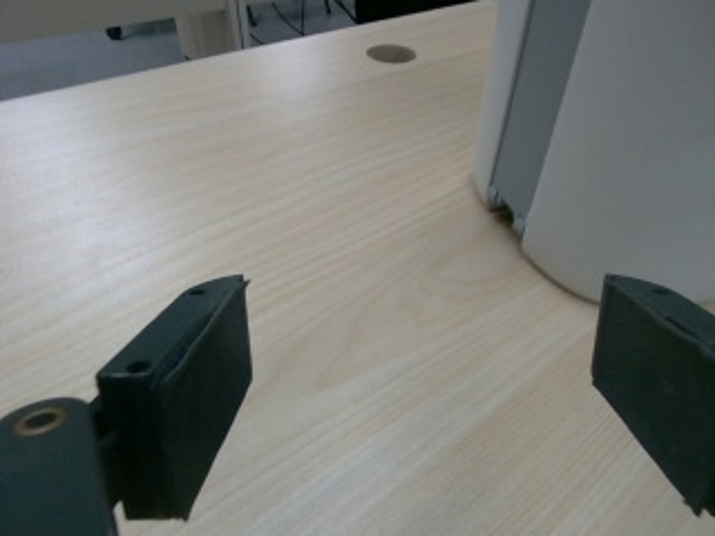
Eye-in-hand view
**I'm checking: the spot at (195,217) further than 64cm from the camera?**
no

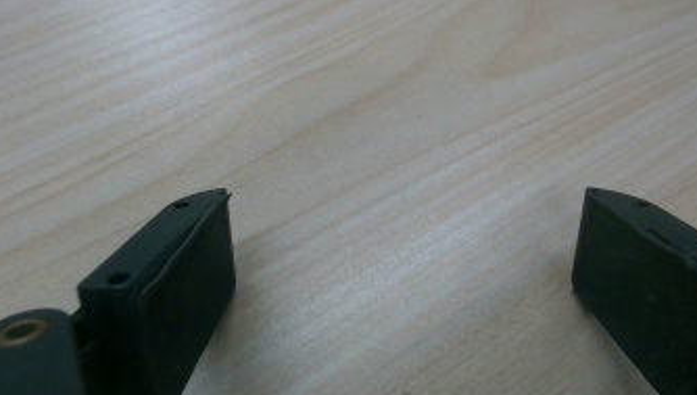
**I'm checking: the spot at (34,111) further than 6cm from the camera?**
yes

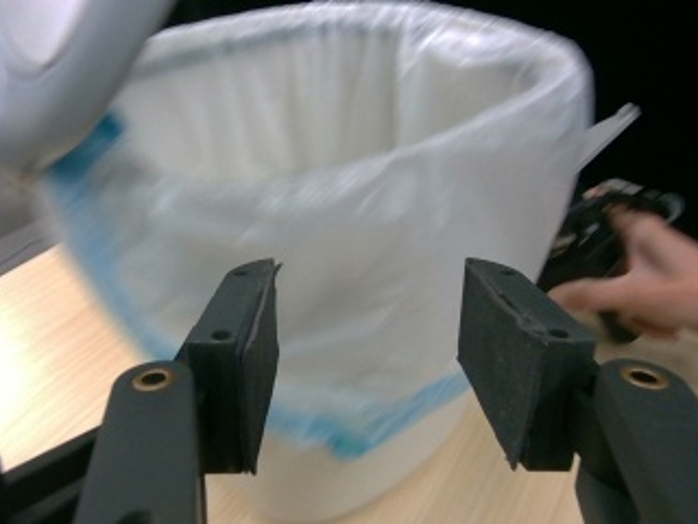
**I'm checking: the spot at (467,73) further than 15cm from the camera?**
yes

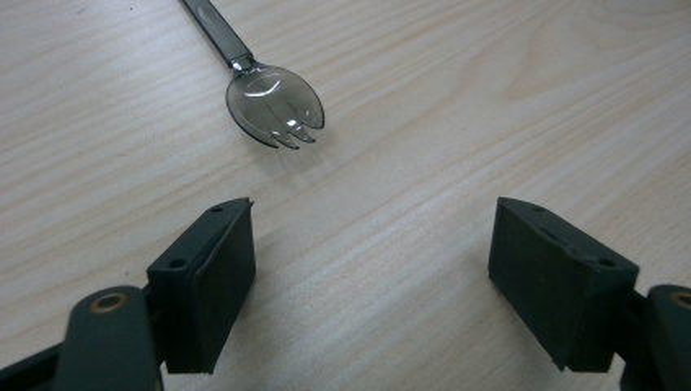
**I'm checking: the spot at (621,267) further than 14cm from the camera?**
no

